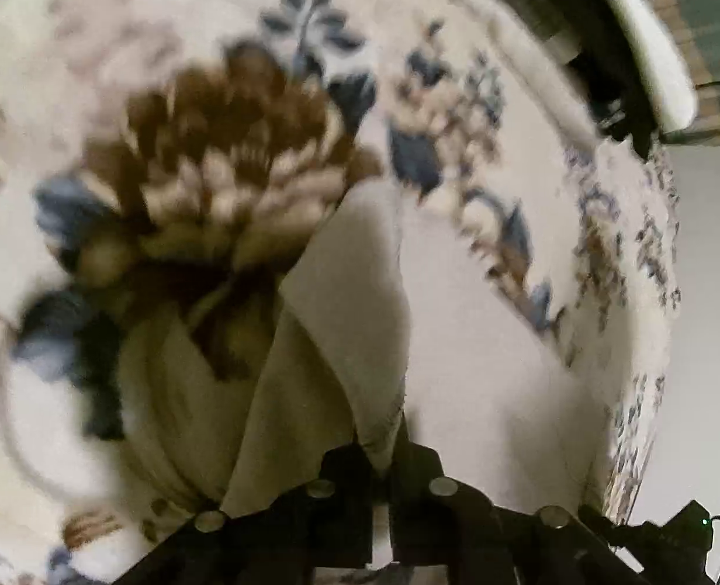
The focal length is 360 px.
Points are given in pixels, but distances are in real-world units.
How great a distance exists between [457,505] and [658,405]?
86.5 centimetres

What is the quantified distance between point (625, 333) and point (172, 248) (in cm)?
55.7

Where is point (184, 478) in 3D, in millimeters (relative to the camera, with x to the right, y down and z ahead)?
(-75, 76, 123)

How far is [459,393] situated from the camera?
0.184 m

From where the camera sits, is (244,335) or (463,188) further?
(463,188)

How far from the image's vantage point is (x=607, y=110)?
0.286m

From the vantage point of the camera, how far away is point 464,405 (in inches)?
7.17

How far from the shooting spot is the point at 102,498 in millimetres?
101

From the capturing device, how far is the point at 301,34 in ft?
0.563

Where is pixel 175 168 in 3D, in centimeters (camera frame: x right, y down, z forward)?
(-7.9, -5.4, 13.3)

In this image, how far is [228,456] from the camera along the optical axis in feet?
0.447

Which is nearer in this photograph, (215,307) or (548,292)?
(215,307)

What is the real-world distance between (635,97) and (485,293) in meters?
0.280

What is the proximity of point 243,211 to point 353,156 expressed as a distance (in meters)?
0.070

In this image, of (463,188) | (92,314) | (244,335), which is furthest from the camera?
(463,188)

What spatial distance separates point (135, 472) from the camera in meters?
0.112

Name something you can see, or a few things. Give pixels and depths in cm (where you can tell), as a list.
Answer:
- white curved bar (641, 44)
- small cream garment (349, 307)
- floral bedspread (232, 120): 14.9 cm

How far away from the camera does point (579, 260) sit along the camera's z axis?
1.131 feet
